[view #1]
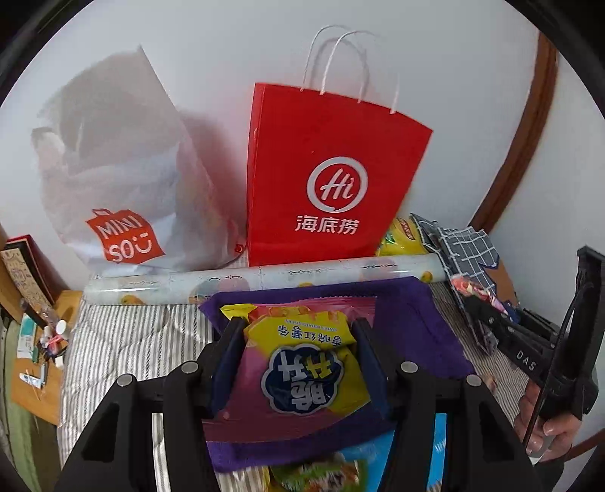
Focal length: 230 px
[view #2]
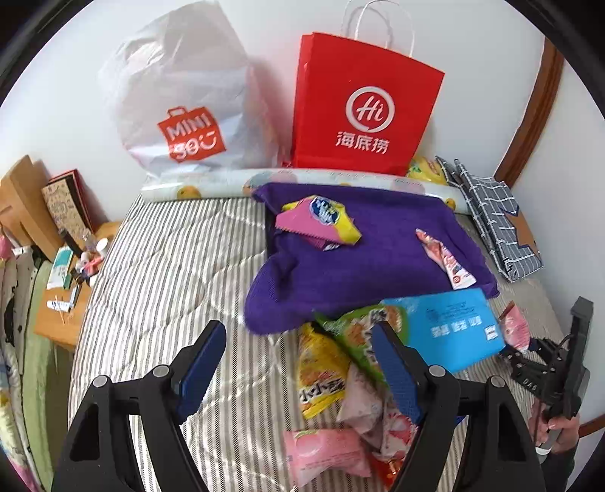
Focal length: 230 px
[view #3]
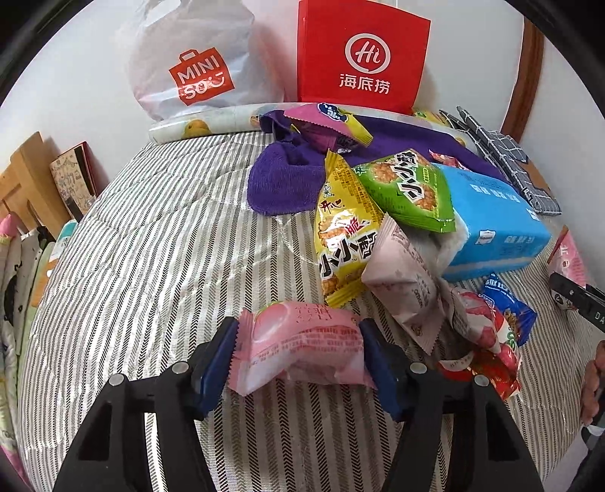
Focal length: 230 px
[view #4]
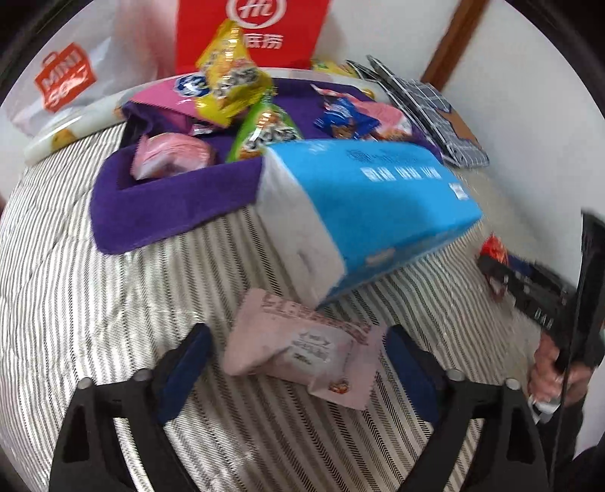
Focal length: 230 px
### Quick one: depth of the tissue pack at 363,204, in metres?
Maybe 0.102 m.

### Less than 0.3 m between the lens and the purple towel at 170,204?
yes

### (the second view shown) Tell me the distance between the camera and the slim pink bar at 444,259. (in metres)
Roughly 0.291 m from the viewpoint.

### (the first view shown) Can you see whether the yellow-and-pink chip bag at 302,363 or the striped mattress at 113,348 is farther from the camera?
The striped mattress is further.

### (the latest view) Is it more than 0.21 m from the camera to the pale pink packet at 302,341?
no

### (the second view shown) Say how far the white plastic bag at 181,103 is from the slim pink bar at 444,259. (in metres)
Around 0.427 m, point to point.

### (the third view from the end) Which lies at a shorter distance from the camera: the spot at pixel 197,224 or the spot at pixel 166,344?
I'd say the spot at pixel 166,344.

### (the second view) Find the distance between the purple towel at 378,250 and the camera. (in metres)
Close to 0.312 m.

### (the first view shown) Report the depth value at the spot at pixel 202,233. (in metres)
About 0.278 m from the camera.

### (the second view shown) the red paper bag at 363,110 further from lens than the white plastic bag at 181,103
yes

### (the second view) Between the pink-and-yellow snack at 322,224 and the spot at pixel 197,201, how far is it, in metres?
It comes to 0.214 m.

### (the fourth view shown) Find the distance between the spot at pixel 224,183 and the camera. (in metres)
It's 0.132 m away.

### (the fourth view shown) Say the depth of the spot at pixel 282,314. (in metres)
Around 0.114 m.

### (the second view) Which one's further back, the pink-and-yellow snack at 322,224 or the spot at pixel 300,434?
It would be the pink-and-yellow snack at 322,224.

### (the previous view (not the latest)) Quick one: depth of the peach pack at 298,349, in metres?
The camera is 0.086 m from the peach pack at 298,349.

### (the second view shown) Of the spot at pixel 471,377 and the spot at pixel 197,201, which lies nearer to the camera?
The spot at pixel 471,377.

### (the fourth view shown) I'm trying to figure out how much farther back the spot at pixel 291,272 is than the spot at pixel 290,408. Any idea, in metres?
Roughly 0.034 m farther from the camera.

